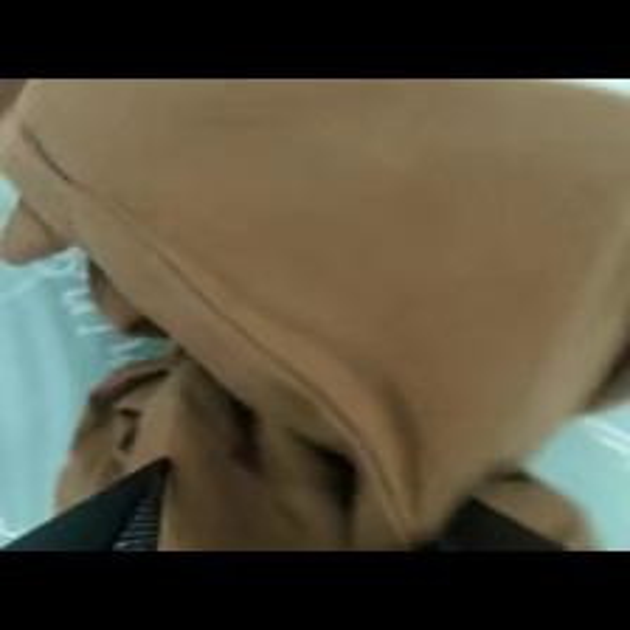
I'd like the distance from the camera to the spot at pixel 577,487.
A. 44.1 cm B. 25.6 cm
B

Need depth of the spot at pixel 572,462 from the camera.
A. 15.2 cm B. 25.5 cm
B

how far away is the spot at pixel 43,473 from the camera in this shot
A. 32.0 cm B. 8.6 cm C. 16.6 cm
A

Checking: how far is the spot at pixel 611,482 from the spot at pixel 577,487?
1.2 cm

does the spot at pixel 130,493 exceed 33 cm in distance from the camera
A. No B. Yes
A

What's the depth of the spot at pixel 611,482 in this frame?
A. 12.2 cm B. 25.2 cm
B

